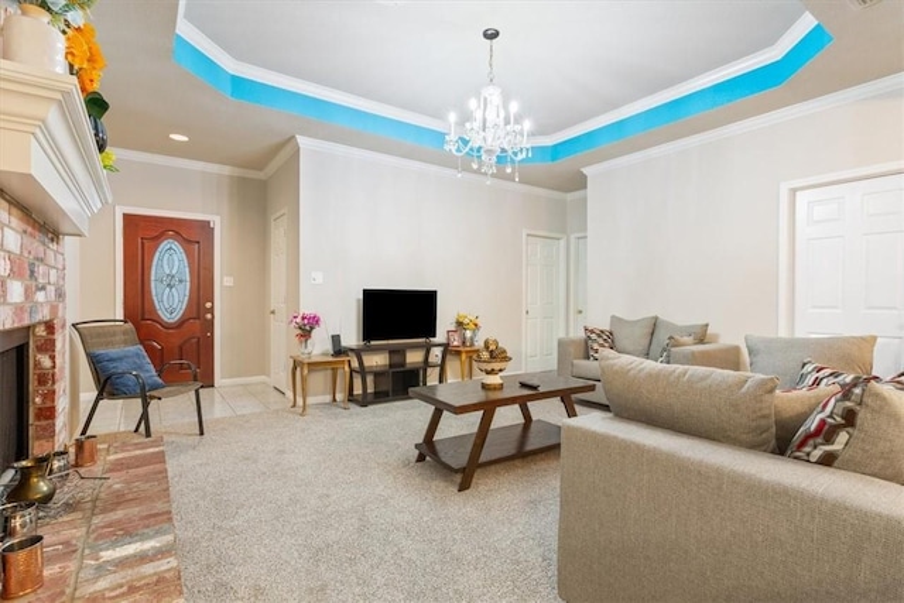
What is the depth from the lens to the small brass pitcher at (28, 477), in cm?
137.6
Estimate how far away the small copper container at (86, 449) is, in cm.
174.7
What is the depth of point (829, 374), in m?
1.65
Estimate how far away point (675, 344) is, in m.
4.05
